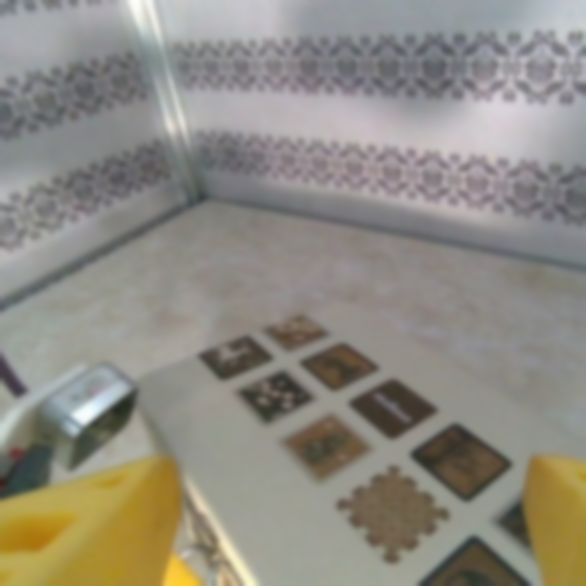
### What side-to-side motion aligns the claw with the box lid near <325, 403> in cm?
left 1.4 cm

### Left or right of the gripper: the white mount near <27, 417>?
left

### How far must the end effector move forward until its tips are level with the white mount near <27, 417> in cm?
approx. 9.8 cm

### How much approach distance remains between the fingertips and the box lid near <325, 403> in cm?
approx. 16.0 cm

